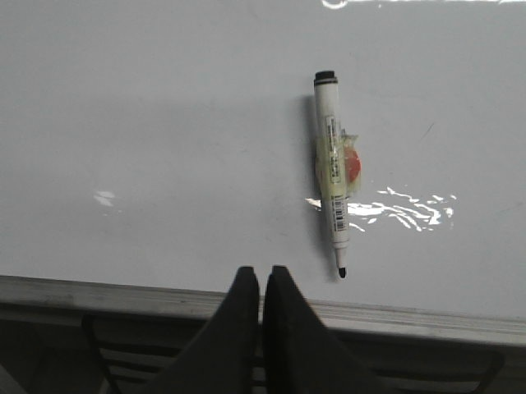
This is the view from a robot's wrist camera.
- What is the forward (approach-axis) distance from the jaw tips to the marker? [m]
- 0.147 m
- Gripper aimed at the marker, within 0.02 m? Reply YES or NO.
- NO
